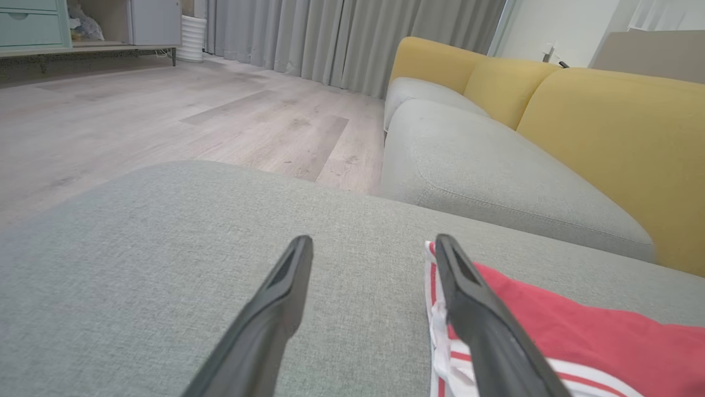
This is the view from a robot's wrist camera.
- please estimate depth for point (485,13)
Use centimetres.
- Roughly 311.7 cm from the viewpoint.
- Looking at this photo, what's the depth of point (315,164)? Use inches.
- The depth is 55.6 in.
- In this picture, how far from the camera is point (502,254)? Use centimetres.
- That's 31.0 cm.
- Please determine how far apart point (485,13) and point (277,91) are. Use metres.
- Somewhere around 2.248 m.
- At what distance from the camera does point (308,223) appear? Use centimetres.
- Roughly 29.4 cm from the viewpoint.
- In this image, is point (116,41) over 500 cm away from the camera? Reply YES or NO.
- NO
